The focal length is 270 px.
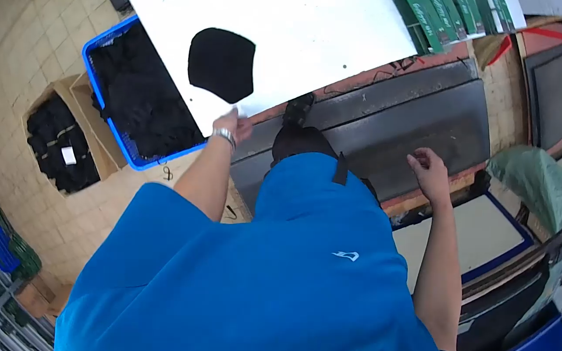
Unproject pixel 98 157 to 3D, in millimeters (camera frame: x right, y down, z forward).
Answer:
(-840, -92, 1045)

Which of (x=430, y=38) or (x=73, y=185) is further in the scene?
(x=73, y=185)

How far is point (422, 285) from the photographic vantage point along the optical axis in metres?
0.39

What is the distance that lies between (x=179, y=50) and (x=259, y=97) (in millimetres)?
254

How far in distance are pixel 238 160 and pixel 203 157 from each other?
3.304ft

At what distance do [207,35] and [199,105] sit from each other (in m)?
0.20

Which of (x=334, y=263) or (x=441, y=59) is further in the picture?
(x=441, y=59)

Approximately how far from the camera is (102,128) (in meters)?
1.05

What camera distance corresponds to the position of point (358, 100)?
4.142 ft

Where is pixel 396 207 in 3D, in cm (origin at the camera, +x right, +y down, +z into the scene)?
(73.5, 19.2, 157.5)

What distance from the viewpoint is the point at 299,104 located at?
1.30 m

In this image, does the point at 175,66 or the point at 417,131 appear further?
the point at 417,131

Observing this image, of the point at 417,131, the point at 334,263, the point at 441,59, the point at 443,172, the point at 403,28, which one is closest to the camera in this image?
the point at 334,263

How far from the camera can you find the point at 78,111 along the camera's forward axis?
957 mm

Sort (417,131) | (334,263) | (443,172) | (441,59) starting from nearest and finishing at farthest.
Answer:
1. (334,263)
2. (443,172)
3. (441,59)
4. (417,131)

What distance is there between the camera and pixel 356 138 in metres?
1.38

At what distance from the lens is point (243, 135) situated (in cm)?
71.8

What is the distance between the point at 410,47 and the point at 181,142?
0.87 metres

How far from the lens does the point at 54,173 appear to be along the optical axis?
1052 mm

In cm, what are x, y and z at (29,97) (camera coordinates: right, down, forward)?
(-187.6, -64.4, 131.7)

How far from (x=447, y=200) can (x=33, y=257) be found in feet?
11.22

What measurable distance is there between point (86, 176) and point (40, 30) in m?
1.20

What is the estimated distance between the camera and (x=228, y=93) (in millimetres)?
688
